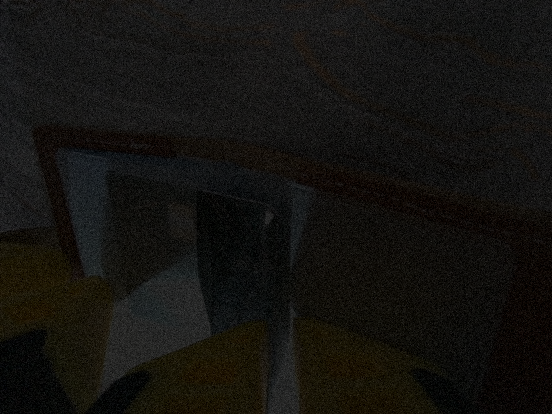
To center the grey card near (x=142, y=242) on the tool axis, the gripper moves 4.1 cm to the left and 2.0 cm up.
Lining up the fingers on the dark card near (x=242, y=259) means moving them 1.0 cm to the left and 2.1 cm up.
